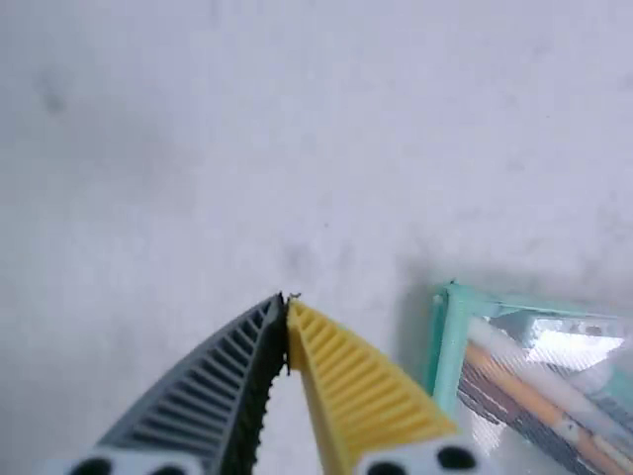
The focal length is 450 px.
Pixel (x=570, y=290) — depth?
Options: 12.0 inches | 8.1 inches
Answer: 8.1 inches
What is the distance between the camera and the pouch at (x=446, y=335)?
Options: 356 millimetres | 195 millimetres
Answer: 195 millimetres
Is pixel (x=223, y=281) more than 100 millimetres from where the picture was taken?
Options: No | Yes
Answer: Yes
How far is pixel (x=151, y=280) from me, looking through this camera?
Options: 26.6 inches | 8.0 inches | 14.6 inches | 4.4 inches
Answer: 8.0 inches
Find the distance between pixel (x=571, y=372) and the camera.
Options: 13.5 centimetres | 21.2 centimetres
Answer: 21.2 centimetres
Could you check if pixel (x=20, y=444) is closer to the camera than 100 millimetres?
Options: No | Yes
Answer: No
